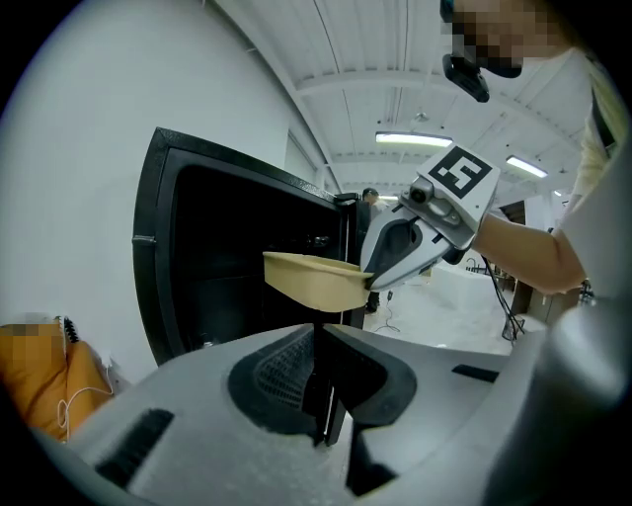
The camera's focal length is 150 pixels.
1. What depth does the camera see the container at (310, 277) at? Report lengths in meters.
Estimated at 0.140 meters.
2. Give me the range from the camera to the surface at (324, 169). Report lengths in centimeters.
About 330.1 centimeters.
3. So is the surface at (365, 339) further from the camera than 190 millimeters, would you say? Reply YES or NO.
NO
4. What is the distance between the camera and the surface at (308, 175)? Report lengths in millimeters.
Approximately 2920 millimeters.
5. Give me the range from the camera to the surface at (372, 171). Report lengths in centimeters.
The depth is 348.1 centimeters.
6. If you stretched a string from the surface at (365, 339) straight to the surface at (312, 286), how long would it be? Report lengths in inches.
roughly 2.8 inches
